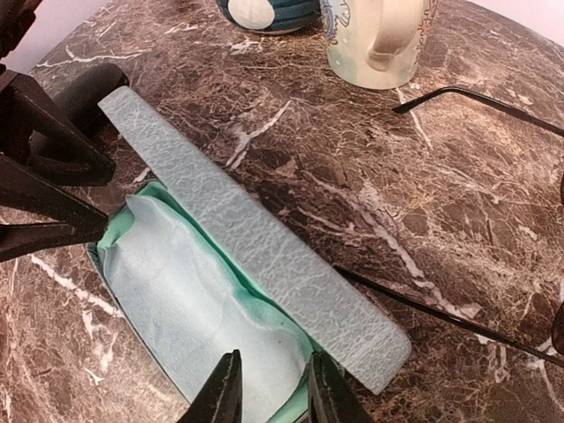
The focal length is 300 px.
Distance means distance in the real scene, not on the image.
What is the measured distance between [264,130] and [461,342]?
18.0 centimetres

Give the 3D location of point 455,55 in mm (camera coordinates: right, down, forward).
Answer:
(166, -143, 217)

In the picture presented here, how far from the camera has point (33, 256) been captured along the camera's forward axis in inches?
7.62

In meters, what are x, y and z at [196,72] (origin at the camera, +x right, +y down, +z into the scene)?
(-0.071, -0.127, 0.249)

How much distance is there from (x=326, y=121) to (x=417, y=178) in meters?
0.073

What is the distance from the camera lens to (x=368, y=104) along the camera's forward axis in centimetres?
20.3

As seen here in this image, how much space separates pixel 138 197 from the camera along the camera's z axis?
15.5 cm

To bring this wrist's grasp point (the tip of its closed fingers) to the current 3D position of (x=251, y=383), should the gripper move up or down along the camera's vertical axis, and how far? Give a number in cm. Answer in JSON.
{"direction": "down", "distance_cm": 3.0}

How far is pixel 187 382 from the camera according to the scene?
12.6cm

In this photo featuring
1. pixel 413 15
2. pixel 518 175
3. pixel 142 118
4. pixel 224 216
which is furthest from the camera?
pixel 518 175

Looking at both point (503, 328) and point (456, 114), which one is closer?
point (503, 328)

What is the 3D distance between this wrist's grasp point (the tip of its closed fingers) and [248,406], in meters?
0.052

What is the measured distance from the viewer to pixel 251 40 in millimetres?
259

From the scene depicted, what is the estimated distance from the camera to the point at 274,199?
0.181m

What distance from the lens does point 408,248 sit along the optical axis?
0.155m

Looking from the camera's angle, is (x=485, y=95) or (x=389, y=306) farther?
(x=485, y=95)

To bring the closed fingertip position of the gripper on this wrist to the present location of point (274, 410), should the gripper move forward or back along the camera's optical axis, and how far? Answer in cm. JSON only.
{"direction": "forward", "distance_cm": 2.7}

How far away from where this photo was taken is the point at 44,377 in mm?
149

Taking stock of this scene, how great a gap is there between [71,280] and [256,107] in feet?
0.610

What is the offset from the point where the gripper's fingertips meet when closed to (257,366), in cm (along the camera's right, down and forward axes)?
(-0.8, 2.0, 3.5)

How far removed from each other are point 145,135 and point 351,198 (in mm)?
118

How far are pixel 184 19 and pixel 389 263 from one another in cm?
34.9

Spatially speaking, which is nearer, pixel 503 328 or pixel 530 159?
pixel 503 328

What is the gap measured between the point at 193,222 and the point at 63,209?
2.64 inches

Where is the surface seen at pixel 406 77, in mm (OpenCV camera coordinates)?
(100, -102, 198)

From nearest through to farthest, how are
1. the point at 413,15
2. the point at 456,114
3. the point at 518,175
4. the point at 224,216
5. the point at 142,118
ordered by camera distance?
the point at 224,216 < the point at 142,118 < the point at 413,15 < the point at 518,175 < the point at 456,114

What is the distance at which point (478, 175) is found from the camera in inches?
6.53
